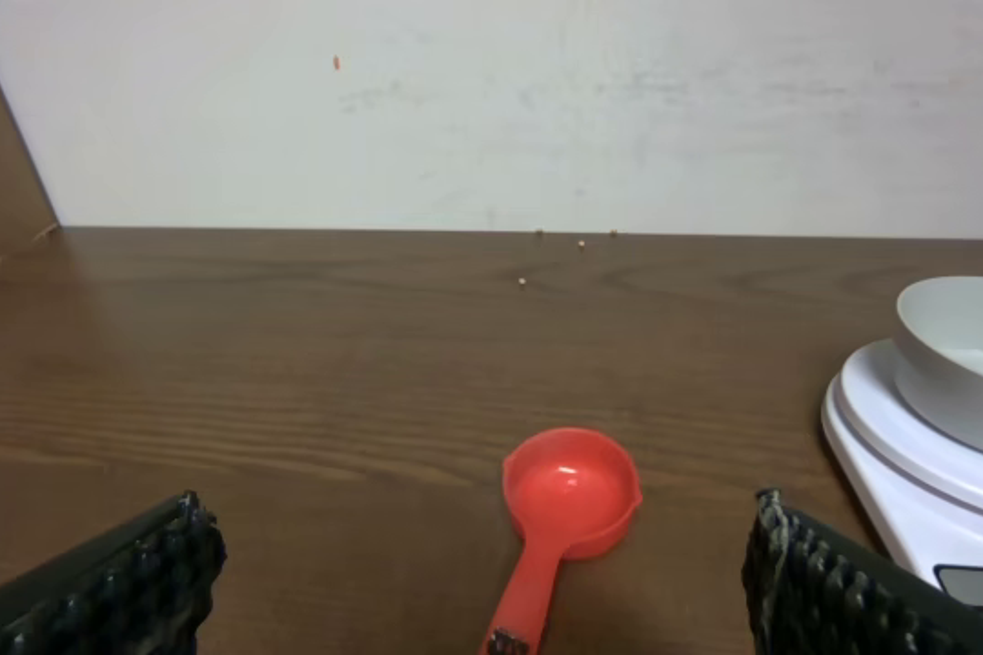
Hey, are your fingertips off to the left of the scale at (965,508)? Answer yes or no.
yes
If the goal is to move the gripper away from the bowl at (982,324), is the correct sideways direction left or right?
left
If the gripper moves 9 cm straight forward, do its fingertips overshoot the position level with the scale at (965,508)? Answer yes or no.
no
